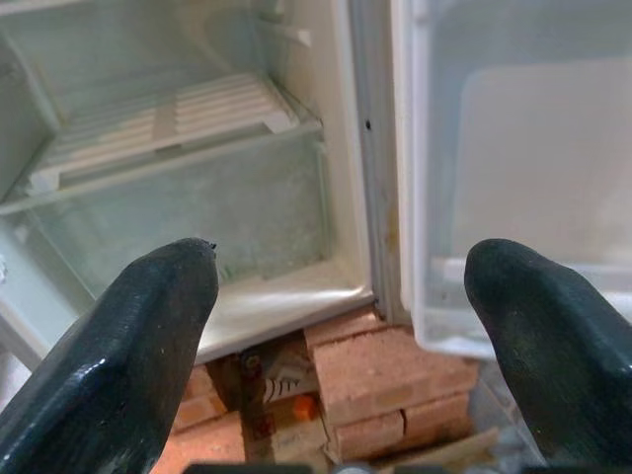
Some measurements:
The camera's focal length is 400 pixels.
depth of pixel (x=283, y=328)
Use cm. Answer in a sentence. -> From the viewpoint of this photo, pixel (x=283, y=328) is 55 centimeters away.
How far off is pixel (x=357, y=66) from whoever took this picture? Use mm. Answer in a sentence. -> Seen from the camera, pixel (x=357, y=66) lies at a depth of 366 millimeters.
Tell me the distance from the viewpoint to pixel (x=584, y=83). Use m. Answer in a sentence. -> In this image, the depth of pixel (x=584, y=83) is roughly 0.28 meters.
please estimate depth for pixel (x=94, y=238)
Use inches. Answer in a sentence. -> The range from the camera to pixel (x=94, y=238) is 19 inches.
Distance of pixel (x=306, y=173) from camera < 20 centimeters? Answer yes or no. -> No
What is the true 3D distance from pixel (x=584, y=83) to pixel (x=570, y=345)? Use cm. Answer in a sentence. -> The estimated distance from pixel (x=570, y=345) to pixel (x=584, y=83) is 28 centimeters.
